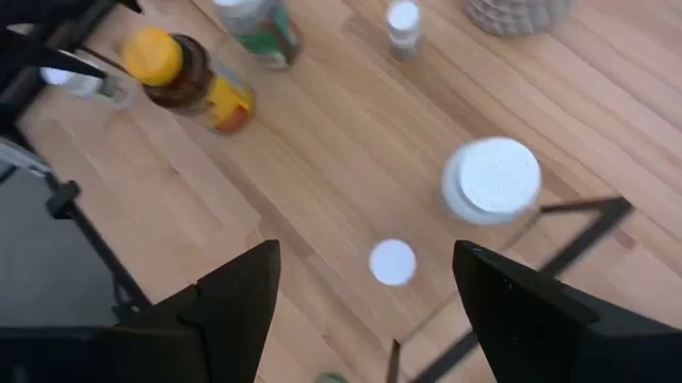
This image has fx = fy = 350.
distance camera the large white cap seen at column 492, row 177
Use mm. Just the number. 228
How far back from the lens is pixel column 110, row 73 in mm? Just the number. 472
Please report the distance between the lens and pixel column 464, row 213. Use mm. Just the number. 260
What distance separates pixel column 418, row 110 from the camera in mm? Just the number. 376
